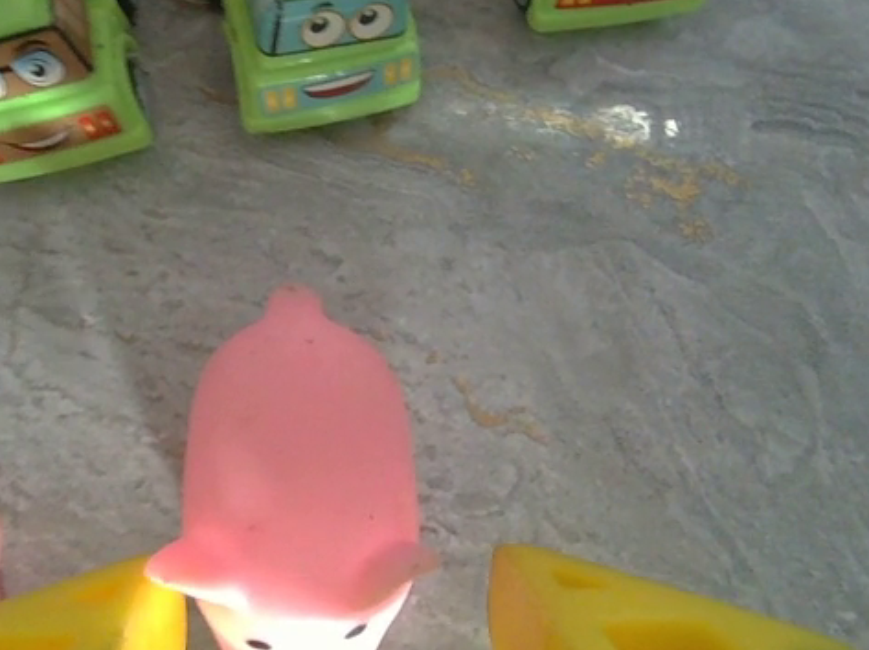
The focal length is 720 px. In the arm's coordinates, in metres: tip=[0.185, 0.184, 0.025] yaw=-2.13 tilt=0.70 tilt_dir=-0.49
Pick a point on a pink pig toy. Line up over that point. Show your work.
Pink pig toy: pixel (300, 555)
Where the gripper would land: (337, 584)
Gap right in the picture ≈ -0.003 m
Gap up in the picture ≈ 0.004 m
Picture right, in the arm's axes = (cos(yaw), sin(yaw)) = (cos(-2.13), sin(-2.13)) = (-0.531, -0.848)
Picture up, in the arm's axes = (-sin(yaw), cos(yaw)) = (0.848, -0.531)
Move = gap right · picture right + gap up · picture up = -0.003 · (-0.531, -0.848) + 0.004 · (0.848, -0.531) = (0.005, 0.000) m
New position = tip + move = (0.185, 0.184) + (0.005, 0.000) = (0.190, 0.184) m
Length of the move = √(0.005² + 0.000²) = 0.005 m
Lined up already (within 0.02 m)? 0.005 < 0.02, so yes
